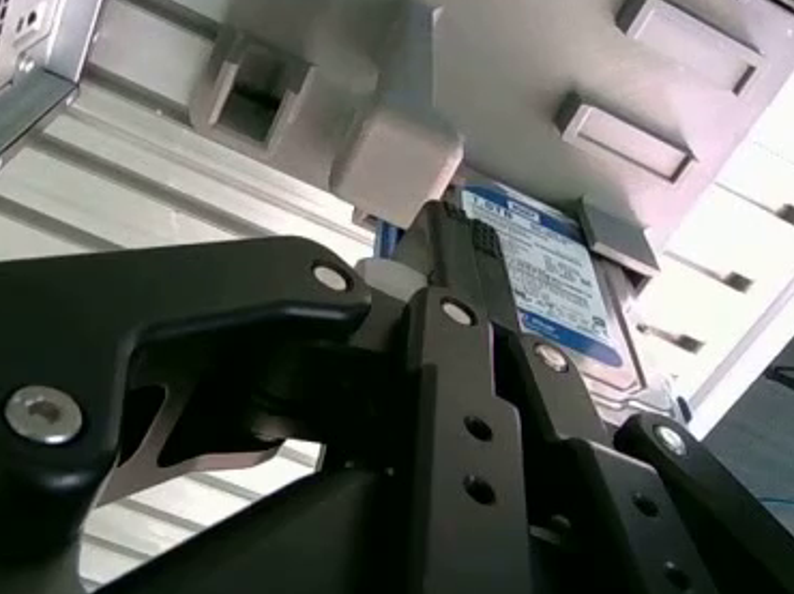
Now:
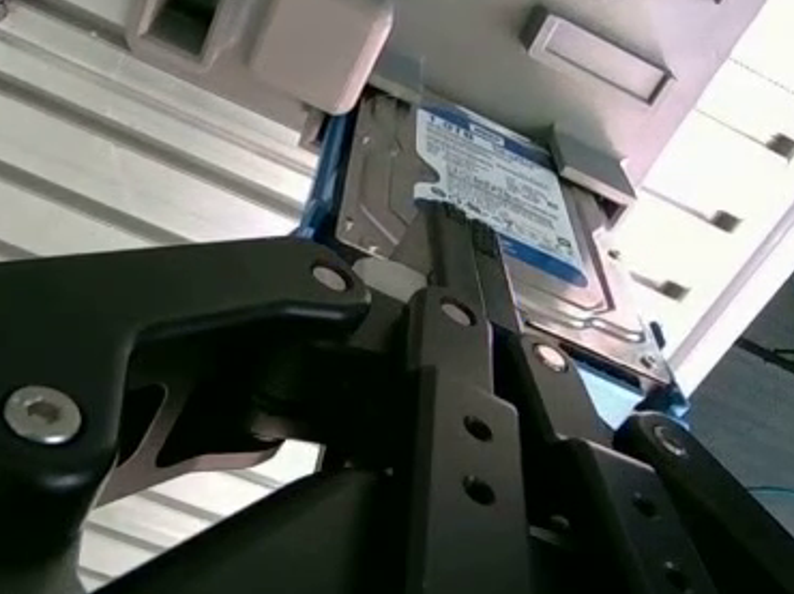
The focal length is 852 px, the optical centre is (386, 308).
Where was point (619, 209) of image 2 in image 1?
[644, 279]
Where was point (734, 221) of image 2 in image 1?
[747, 283]
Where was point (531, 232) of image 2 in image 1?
[569, 314]
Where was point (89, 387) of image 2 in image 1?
on the gripper
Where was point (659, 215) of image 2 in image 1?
[678, 276]
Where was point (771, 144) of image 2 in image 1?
[782, 213]
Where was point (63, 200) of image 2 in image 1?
hidden
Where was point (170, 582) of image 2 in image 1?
on the gripper
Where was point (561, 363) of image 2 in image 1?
on the gripper
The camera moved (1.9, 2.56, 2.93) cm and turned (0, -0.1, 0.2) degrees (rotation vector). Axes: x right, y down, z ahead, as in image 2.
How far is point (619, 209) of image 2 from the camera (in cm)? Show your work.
Match in image 1: (644, 279)
Lens distortion: small
With the camera's turn undone = (644, 279) rotated by (0, 0.1, -0.2) degrees = (646, 278)
Parallax in y = 278 − 209 = 69 px
Pixels from centre = 278 − 308 = -30 px
Depth = (focal length × move down − pixels from centre × move ahead) ÷ parallax = (852 × 2.56 − (-30) × 2.93) ÷ 69 = (2181.12 − (-87.9)) ÷ 69 = 2269.02 ÷ 69 = 32.9 cm
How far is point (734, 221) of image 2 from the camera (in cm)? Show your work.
Match in image 1: (747, 283)
Lens distortion: small
With the camera's turn undone = (747, 283) rotated by (0, 0.1, -0.2) degrees = (749, 282)
Parallax in y = 282 − 221 = 61 px
Pixels from centre = 282 − 308 = -26 px
Depth = (focal length × move down − pixels from centre × move ahead) ÷ parallax = (852 × 2.56 − (-26) × 2.93) ÷ 61 = (2181.12 − (-76.18)) ÷ 61 = 2257.3 ÷ 61 = 37.0 cm
